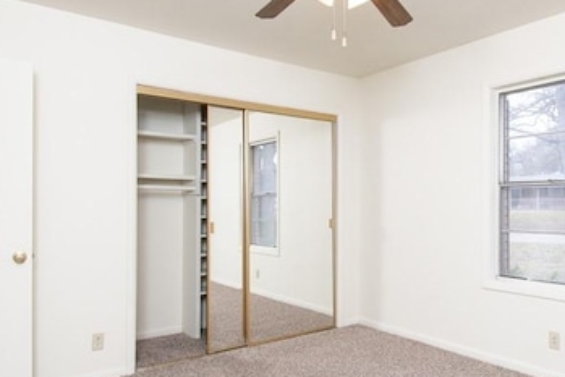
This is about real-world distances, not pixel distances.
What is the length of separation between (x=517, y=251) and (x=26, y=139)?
3.27 m

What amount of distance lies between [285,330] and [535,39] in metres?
3.07

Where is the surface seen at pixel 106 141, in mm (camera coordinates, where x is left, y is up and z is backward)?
(1158, 317, -3396)

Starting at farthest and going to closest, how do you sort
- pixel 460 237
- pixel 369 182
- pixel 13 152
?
1. pixel 369 182
2. pixel 460 237
3. pixel 13 152

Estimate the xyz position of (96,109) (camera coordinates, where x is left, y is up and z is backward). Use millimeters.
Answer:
(1211, 530, -3372)

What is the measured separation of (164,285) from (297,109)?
6.49 feet

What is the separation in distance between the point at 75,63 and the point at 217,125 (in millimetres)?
1090

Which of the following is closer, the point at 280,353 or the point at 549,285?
the point at 549,285

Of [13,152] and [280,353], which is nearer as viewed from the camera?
[13,152]

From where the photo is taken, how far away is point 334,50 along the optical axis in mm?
3786

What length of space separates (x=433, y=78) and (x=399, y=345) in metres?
2.23

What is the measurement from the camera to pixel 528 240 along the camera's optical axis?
3172mm

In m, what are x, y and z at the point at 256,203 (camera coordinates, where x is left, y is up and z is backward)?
(0.19, -0.12, -4.10)

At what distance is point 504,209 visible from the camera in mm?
3328

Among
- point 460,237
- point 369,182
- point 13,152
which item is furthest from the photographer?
point 369,182

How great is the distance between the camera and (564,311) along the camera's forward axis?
2.83 m

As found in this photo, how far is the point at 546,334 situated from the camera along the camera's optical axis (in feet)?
9.58

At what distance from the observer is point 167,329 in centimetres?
445

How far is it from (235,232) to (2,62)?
1927 mm

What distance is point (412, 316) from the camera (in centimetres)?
395

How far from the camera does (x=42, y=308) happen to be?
3.18 meters

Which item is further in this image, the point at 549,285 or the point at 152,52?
the point at 152,52

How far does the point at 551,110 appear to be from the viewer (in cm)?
304
